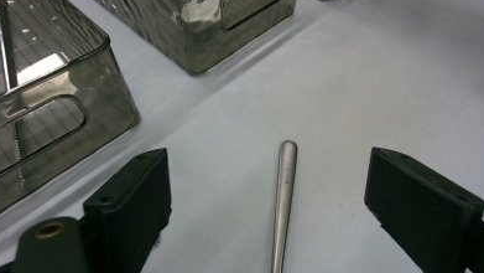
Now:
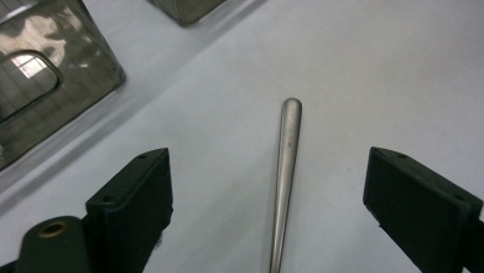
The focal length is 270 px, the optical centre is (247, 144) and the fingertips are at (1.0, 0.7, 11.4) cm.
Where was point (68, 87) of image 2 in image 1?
[89, 127]
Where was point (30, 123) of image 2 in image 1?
[51, 157]
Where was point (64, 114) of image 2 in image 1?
[83, 150]
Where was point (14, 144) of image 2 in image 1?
[35, 176]
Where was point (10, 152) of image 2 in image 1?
[30, 183]
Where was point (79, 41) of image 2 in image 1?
[106, 89]
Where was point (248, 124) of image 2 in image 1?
[249, 163]
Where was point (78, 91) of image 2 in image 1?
[97, 130]
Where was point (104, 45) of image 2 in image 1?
[126, 92]
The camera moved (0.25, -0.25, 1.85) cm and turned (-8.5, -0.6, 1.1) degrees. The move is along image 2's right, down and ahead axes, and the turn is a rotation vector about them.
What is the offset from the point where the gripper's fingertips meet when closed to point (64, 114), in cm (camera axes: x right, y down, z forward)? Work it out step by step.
In image 1: (83, 150)
Lens distortion: small
With the camera's turn undone = (83, 150) rotated by (8.5, 0.6, -1.1) degrees = (86, 113)
Shift in x = 86 - 64 = 22 px
Pixels from centre = 86 - 247 = -161 px
Depth = (focal length * move right - pixels from centre * move ahead) / shift = (270 * 0.25 - (-161) * 1.85) / 22 = (67.5 - (-297.85)) / 22 = 365.35 / 22 = 16.6 cm
Right of the camera ~ -11.4 cm
Down from the camera ~ -1.8 cm
Offset = (right, down, depth) - fingertips = (-11.4, -1.8, 16.6) - (1.0, 0.7, 11.4) = (-12.4, -2.5, 5.2) cm
Would closing now pinch that exact spot? no
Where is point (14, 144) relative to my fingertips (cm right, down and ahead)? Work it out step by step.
In image 1: (35, 176)
Lens distortion: small
With the camera's turn undone = (35, 176) rotated by (8.5, 0.6, -1.1) degrees = (41, 140)
Shift in x = 41 - 14 = 27 px
Pixels from centre = 41 - 247 = -206 px
Depth = (focal length * move right - pixels from centre * move ahead) / shift = (270 * 0.25 - (-206) * 1.85) / 27 = (67.5 - (-381.1)) / 27 = 448.6 / 27 = 16.6 cm
Right of the camera ~ -14.5 cm
Down from the camera ~ 0.0 cm
Offset = (right, down, depth) - fingertips = (-14.5, 0.0, 16.6) - (1.0, 0.7, 11.4) = (-15.5, -0.7, 5.2) cm
Would closing now pinch that exact spot? no
